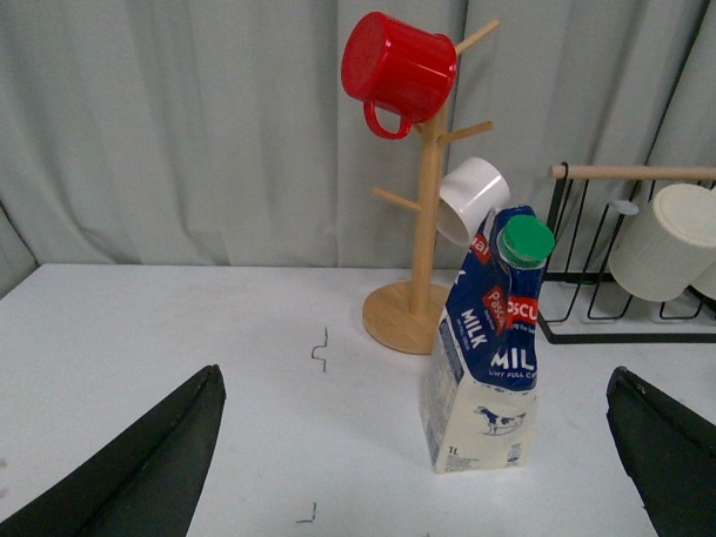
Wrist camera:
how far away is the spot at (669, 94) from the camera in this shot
501 mm
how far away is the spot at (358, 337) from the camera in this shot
517 mm
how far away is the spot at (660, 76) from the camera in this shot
480 mm
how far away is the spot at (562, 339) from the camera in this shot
512 mm
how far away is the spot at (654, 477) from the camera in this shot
85 mm
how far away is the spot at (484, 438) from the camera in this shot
339 mm
